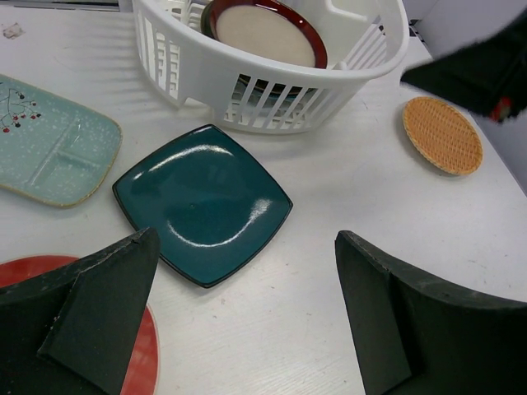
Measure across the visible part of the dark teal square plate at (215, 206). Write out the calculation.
Real size ~ 18.3 cm
Edges: (156, 150), (252, 257)
Size in the image = sqrt((252 - 156)**2 + (257 - 150)**2) = 144 px
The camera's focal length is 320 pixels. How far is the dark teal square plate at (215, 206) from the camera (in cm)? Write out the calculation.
Distance from the camera = focal length * real size / size in the image = 320 * 18.3 / 144 = 40.7 cm
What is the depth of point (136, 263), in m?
0.125
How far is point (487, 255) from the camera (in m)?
0.535
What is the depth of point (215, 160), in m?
0.440
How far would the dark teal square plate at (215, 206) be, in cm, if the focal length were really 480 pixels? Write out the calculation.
Distance from the camera = focal length * real size / size in the image = 480 * 18.3 / 144 = 61.0 cm
